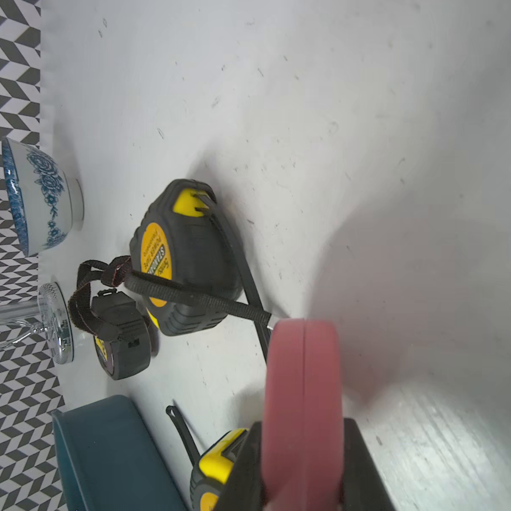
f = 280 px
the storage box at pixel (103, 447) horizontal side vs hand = Left.
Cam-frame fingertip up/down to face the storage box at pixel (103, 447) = Down.
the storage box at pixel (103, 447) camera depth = 262 millimeters.
